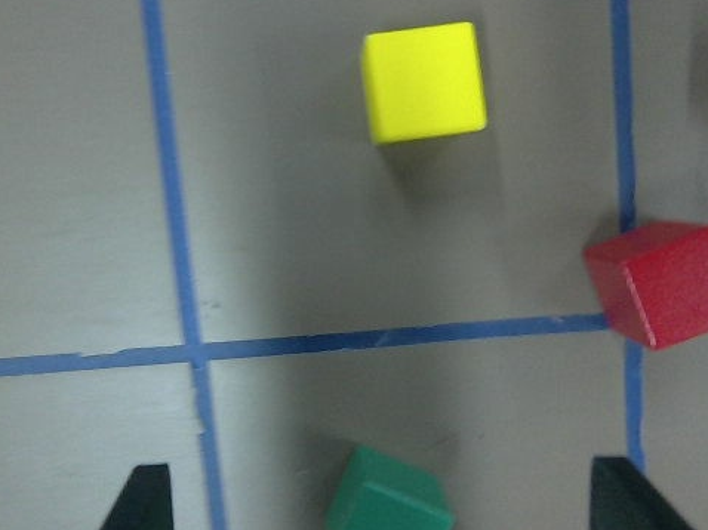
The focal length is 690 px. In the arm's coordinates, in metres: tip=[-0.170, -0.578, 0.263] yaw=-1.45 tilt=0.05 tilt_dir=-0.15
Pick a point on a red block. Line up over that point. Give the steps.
Red block: at (662, 279)
Going straight down, the gripper lands at: (340, 295)
Offset right in the picture ≈ 0.170 m
Offset up in the picture ≈ 0.015 m
Picture right, in the arm's axes = (cos(yaw), sin(yaw)) = (cos(-1.45), sin(-1.45)) = (0.121, -0.993)
Picture up, in the arm's axes = (-sin(yaw), cos(yaw)) = (0.993, 0.121)
Move = offset right × picture right + offset up × picture up = 0.170 × (0.121, -0.993) + 0.015 × (0.993, 0.121) = (0.035, -0.167) m
Goal = tip + move = (-0.170, -0.578) + (0.035, -0.167) = (-0.135, -0.745) m
Distance to move = √(0.035² + (-0.167)²) = 0.171 m
Lined up already (within 0.02 m)? 0.171 ≥ 0.02, so no
